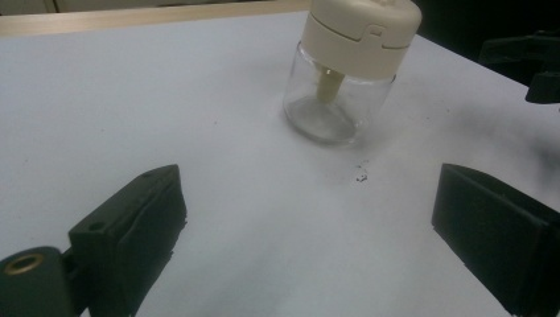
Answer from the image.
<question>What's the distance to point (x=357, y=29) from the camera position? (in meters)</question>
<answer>0.184</answer>
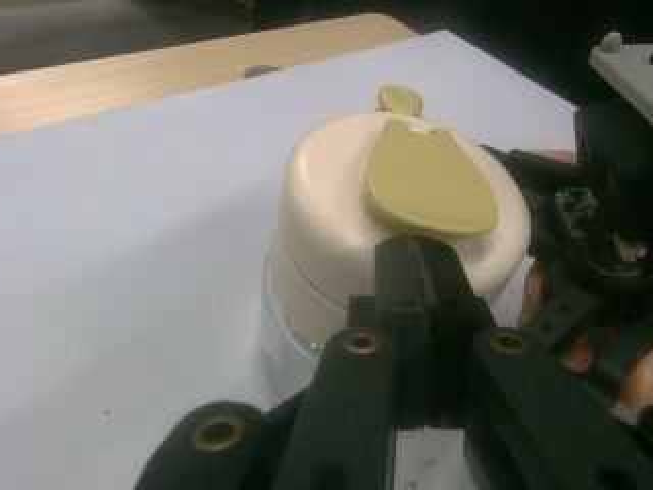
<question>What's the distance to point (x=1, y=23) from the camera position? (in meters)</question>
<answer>1.623</answer>
